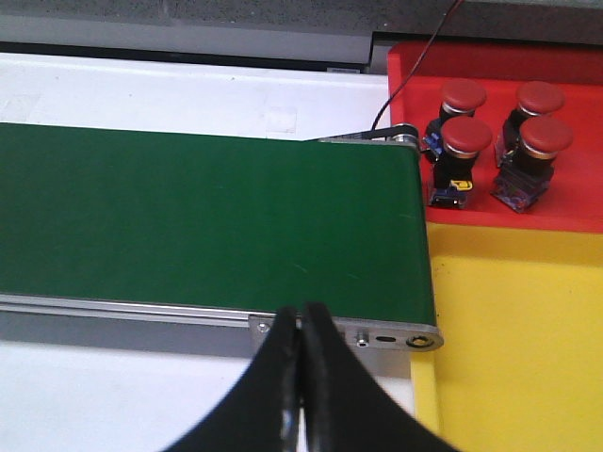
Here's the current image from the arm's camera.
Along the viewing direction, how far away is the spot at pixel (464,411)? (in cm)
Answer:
30.3 cm
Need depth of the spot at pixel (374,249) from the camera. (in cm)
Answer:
30.1 cm
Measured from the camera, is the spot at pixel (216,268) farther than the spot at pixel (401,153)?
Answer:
Nope
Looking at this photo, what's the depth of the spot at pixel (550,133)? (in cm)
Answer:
35.7 cm
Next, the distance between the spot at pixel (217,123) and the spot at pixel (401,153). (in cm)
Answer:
21.3 cm
